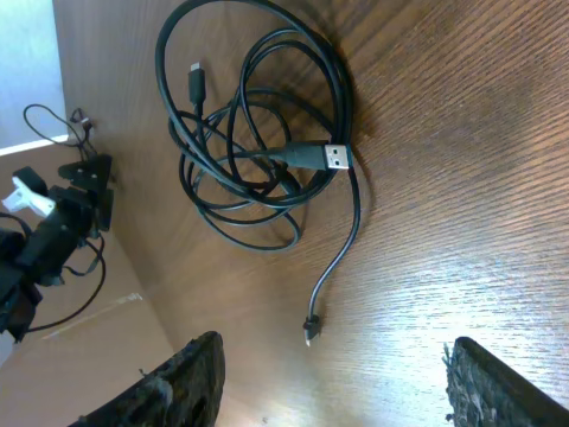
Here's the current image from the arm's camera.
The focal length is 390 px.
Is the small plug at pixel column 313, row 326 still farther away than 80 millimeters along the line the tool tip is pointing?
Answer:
yes
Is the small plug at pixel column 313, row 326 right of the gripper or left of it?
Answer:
left
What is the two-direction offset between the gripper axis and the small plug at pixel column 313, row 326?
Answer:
left: 22 millimeters / down: 134 millimeters
